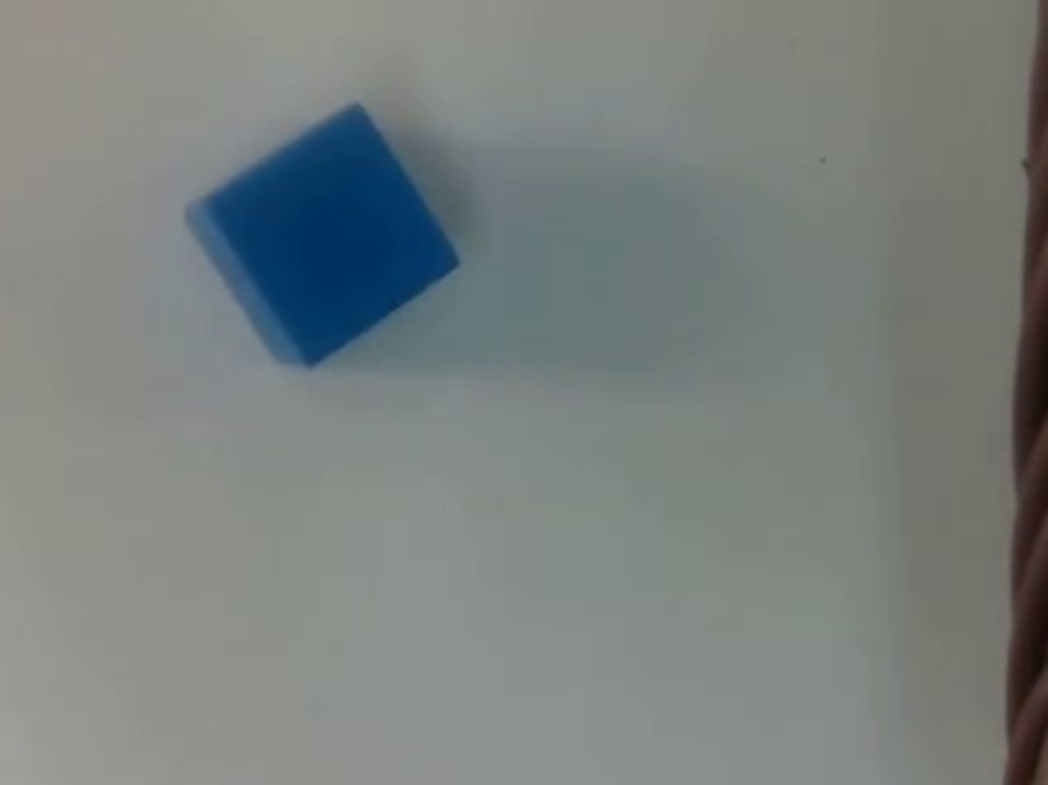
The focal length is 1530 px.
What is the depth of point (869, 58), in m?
0.30
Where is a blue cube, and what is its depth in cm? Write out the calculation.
Position in the image: (323, 233)
Opposite edges: (236, 296), (413, 180)
Size in pixels = sqrt((413 - 236)^2 + (296 - 180)^2) = 212 px
Physical size ≈ 3.5 cm
Distance from the camera = focal length * physical size / size in pixels = 1530 * 3.5 / 212 = 25.3 cm
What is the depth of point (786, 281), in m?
0.30
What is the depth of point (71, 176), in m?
0.25
